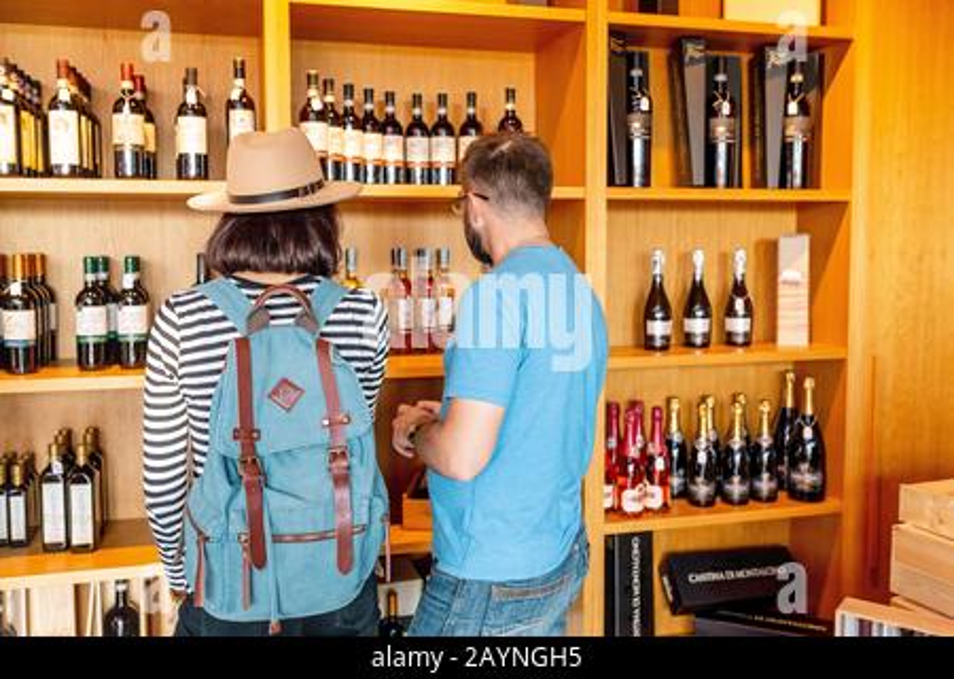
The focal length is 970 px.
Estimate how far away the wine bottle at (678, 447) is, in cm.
235.0
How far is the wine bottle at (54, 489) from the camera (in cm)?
191.1
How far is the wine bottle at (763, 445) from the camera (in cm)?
234.8
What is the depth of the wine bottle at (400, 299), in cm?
211.1
